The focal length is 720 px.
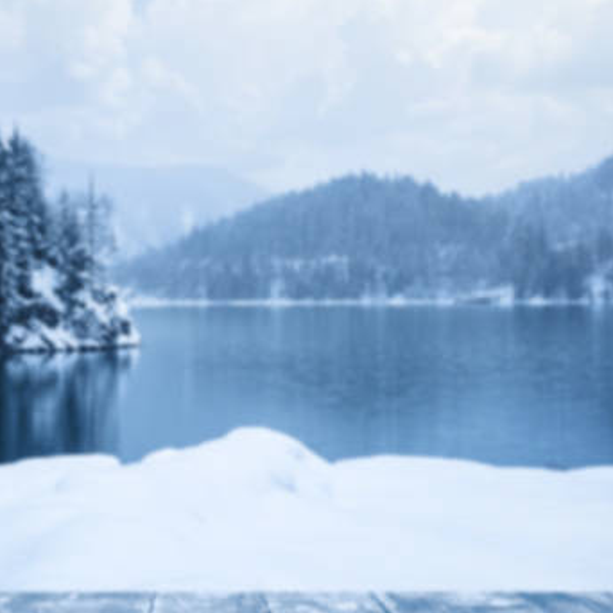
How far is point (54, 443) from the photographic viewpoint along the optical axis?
74.5 feet

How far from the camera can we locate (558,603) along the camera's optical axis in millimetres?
2483

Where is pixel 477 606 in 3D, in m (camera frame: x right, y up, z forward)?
(0.57, -1.01, 2.42)

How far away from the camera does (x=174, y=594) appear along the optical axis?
246cm

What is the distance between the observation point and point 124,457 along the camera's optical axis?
2238 centimetres

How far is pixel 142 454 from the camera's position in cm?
2283

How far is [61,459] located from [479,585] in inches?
294

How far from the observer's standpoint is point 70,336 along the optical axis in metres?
57.7

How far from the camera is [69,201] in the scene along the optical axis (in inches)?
2517

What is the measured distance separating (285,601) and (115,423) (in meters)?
26.0

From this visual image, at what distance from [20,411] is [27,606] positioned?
27487 millimetres

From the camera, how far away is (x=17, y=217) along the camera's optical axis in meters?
53.8

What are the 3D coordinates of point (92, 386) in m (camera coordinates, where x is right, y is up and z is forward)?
(-11.00, -4.08, 35.87)

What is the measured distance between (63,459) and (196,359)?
139ft

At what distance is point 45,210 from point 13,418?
40504mm

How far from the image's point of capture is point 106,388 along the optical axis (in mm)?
35796

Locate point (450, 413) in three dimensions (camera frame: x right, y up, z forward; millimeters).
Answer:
(5906, -4513, 30713)

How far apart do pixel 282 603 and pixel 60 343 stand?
5711cm
